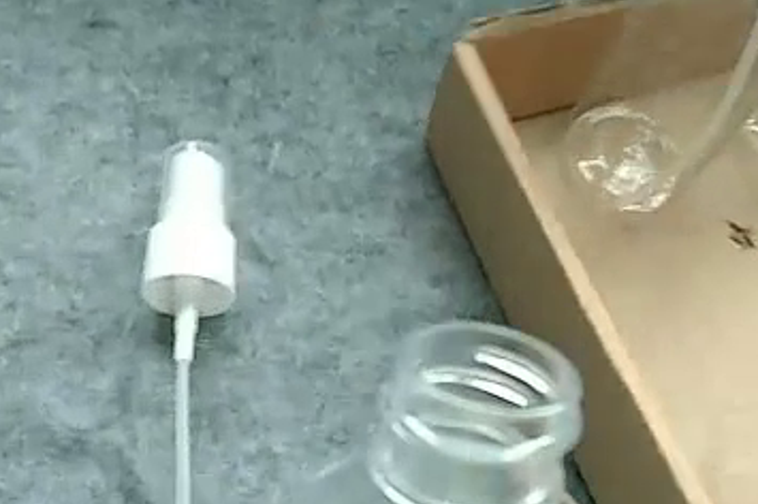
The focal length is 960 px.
Edge to edge, how wide is the small white cylindrical cap at (191, 244)?
1: 3.1 centimeters
2: 1.9 centimeters
3: 5.0 centimeters
Answer:
2
